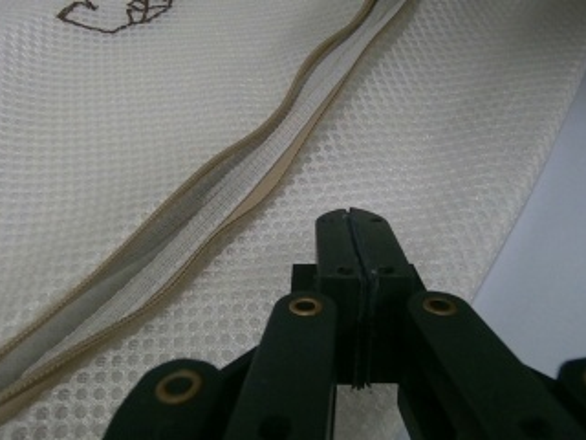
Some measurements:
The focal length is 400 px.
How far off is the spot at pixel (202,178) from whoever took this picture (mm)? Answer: 130
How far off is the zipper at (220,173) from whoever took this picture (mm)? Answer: 132
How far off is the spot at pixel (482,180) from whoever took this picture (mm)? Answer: 129
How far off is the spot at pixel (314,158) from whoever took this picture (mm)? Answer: 137
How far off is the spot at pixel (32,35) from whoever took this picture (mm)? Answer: 172
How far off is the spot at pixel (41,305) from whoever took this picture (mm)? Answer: 110
